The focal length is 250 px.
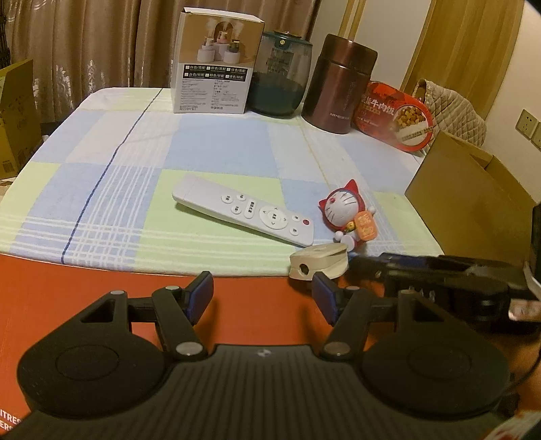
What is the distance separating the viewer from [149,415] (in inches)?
1.40

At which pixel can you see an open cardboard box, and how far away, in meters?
(473,193), 0.242 meters

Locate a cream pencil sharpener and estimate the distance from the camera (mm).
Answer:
[317, 262], 191 mm

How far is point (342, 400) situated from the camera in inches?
1.65

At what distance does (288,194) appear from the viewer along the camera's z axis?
0.305m

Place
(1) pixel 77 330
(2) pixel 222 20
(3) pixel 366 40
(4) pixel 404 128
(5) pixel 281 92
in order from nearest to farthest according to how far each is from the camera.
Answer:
1. (1) pixel 77 330
2. (2) pixel 222 20
3. (5) pixel 281 92
4. (4) pixel 404 128
5. (3) pixel 366 40

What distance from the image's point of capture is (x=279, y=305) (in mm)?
200

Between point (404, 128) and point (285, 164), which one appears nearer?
point (285, 164)

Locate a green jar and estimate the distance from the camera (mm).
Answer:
(280,74), 407 mm

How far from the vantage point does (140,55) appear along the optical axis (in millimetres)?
947

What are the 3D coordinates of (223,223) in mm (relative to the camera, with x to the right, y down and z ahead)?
(-40, 8, 248)

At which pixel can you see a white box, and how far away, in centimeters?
(216,64), 35.9 centimeters

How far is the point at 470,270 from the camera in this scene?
0.146m

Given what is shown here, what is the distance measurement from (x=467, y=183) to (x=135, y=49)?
140.0 cm

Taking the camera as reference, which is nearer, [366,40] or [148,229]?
[148,229]

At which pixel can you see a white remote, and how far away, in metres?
(241, 209), 0.246 metres

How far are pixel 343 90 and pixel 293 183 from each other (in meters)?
0.249

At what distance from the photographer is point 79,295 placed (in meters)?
0.158

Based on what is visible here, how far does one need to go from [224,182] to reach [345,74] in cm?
32.0

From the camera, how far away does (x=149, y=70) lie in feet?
3.341

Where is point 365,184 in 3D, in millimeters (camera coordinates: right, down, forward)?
(154, -47, 365)

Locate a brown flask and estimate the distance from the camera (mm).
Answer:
(341, 85), 418 mm

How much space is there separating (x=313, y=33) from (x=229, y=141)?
43.25 inches
